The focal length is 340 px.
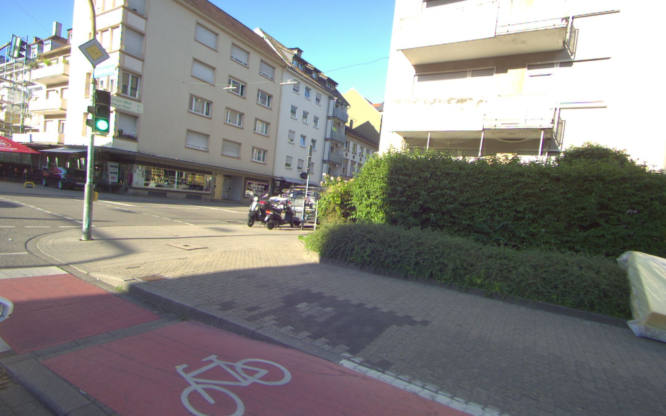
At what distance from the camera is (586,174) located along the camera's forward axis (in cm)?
697

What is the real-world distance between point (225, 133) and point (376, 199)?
25.5m

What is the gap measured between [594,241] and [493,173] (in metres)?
2.40

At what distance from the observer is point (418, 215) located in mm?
8811

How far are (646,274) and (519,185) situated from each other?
10.1 ft

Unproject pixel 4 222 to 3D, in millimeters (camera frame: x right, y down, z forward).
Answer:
(-8167, 113, 8472)

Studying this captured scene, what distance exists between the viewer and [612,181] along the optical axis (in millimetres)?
6694

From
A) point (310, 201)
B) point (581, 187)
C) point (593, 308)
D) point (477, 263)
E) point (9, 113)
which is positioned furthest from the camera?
point (9, 113)

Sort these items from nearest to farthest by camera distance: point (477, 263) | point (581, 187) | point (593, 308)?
1. point (593, 308)
2. point (477, 263)
3. point (581, 187)

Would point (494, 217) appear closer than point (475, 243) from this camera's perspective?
No

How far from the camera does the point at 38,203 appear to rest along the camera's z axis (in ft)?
42.9

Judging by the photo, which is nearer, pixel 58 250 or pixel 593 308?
pixel 593 308

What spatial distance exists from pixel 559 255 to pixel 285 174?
34.6 metres

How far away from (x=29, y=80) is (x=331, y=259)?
144 feet

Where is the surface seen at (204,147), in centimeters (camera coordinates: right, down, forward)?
(-1122, -580, 2946)

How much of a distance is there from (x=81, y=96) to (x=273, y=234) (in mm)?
23700

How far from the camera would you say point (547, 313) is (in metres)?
5.13

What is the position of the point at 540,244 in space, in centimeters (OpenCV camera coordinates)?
(457, 58, 759)

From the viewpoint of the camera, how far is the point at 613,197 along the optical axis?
667 cm

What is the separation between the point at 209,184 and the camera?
30054 mm

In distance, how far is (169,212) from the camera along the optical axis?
15.6 meters

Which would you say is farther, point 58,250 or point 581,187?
point 581,187

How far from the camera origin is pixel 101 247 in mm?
7068
